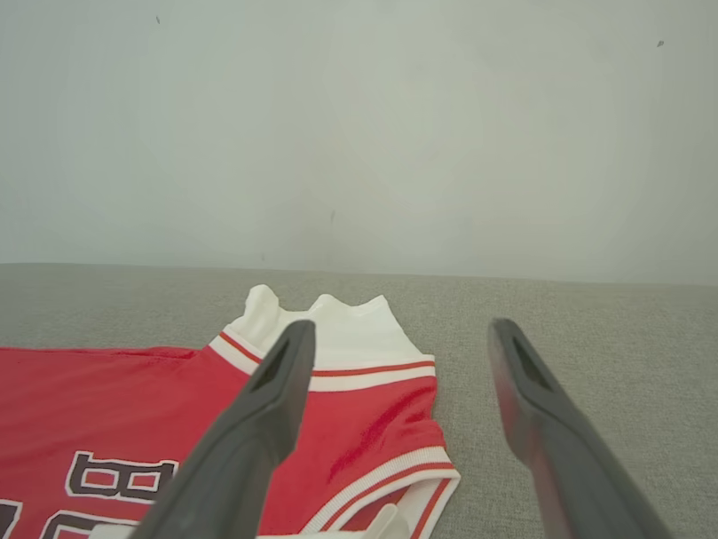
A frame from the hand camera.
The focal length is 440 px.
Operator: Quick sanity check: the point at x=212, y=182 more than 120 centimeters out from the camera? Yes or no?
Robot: No
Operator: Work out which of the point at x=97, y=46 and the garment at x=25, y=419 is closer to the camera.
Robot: The garment at x=25, y=419
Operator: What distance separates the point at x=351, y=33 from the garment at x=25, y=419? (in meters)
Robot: Approx. 0.462 meters
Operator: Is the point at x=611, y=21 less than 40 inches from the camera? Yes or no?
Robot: Yes
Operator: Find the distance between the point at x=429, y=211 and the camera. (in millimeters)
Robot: Approx. 565 millimeters
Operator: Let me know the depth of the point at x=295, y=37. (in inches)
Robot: Approx. 20.5 inches
